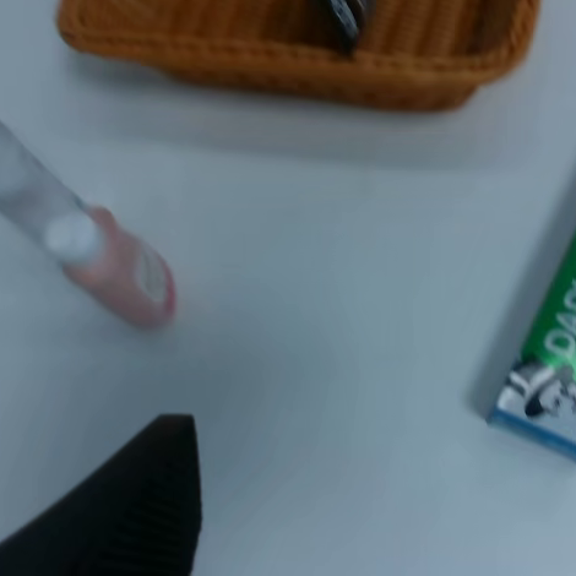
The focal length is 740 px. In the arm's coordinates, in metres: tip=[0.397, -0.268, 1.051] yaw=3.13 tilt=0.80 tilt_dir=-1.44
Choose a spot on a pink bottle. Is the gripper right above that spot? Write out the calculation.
Pink bottle: at (117, 272)
Where the gripper would land: (463, 559)
Offset right in the image ≈ -0.169 m
Offset up in the image ≈ 0.136 m
Image right, in the arm's axes = (cos(yaw), sin(yaw)) = (cos(3.13), sin(3.13)) = (-1.000, 0.012)
Image up, in the arm's axes = (-sin(yaw), cos(yaw)) = (-0.012, -1.000)
Move = offset right × image right + offset up × image up = -0.169 × (-1.000, 0.012) + 0.136 × (-0.012, -1.000) = (0.167, -0.138) m
Target = tip + move = (0.397, -0.268) + (0.167, -0.138) = (0.564, -0.406) m
Length of the move = √(0.167² + (-0.138)²) = 0.217 m
Lined up (within 0.02 m)? 0.217 ≥ 0.02, so no
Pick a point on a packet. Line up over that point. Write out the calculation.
Packet: at (343, 9)
Where the gripper would land: (463, 559)
Offset right in the image ≈ -0.049 m
Offset up in the image ≈ 0.285 m
Image right, in the arm's axes = (cos(yaw), sin(yaw)) = (cos(3.13), sin(3.13)) = (-1.000, 0.012)
Image up, in the arm's axes = (-sin(yaw), cos(yaw)) = (-0.012, -1.000)
Move = offset right × image right + offset up × image up = -0.049 × (-1.000, 0.012) + 0.285 × (-0.012, -1.000) = (0.046, -0.286) m
Target = tip + move = (0.397, -0.268) + (0.046, -0.286) = (0.443, -0.554) m
Length of the move = √(0.046² + (-0.286)²) = 0.290 m
Lined up before moving (within 0.02 m)? 0.290 ≥ 0.02, so no
